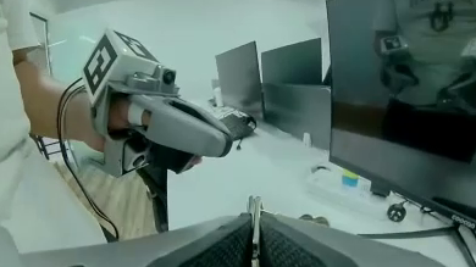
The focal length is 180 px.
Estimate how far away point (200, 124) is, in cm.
16.4
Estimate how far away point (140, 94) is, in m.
0.17
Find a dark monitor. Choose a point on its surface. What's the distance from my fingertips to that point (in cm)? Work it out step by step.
Where the fingertips would meet: pixel (245, 210), depth ≈ 10.7 cm
Dark monitor: pixel (237, 65), depth ≈ 98.5 cm
Ahead = object depth - fingertip depth = 98.5 - 10.7 = 87.8 cm
Right of the fingertips ≈ -9.9 cm
Down from the fingertips ≈ -37.8 cm
Straight-line distance = sqrt(ahead^2 + right^2 + down^2) = sqrt(87.8^2 + (-9.9)^2 + (-37.8)^2) = 96.1 cm
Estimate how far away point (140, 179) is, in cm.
199.2
